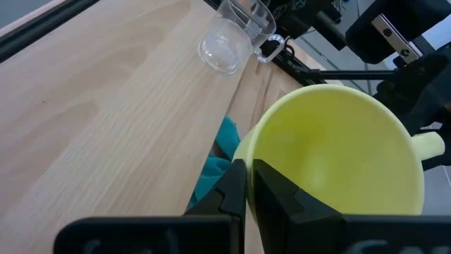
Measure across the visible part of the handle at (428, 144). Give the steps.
Real size ≈ 1.7 cm
Opposite edges: (425, 133), (432, 156)
Size in pixels = √((432 - 425)² + (156 - 133)²) = 24 px
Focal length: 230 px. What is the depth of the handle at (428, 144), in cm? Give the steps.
Depth = focal length × real size / size in pixels = 230 × 1.7 / 24 = 16.3 cm
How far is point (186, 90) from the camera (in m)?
0.277
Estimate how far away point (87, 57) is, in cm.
22.7
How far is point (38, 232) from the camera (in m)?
0.155
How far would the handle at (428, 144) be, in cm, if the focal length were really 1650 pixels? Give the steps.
Depth = focal length × real size / size in pixels = 1650 × 1.7 / 24 = 116.9 cm
